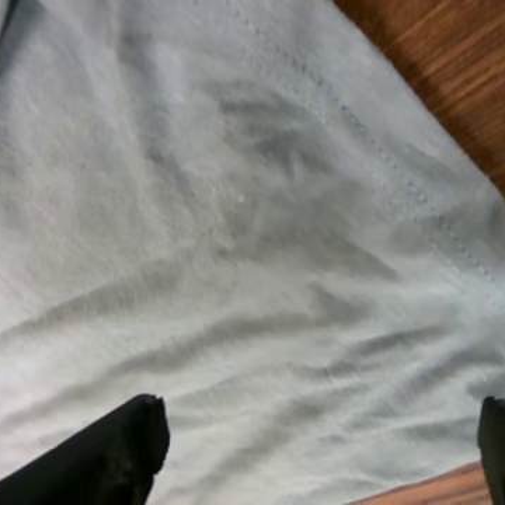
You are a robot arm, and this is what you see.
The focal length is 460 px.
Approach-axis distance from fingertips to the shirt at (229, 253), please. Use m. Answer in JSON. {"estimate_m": 0.063}
